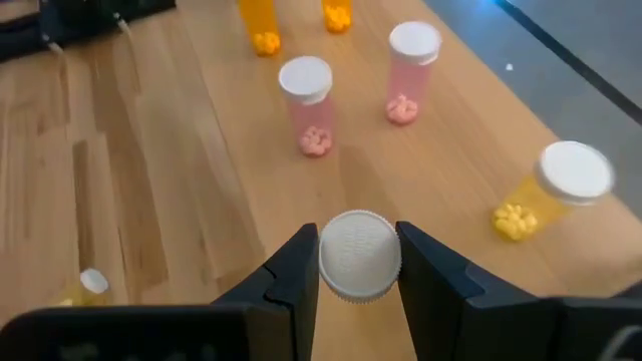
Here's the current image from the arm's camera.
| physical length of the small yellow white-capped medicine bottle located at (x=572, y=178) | 6 cm |
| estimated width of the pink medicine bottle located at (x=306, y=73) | 2 cm |
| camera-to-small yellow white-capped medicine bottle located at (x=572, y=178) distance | 13 cm |
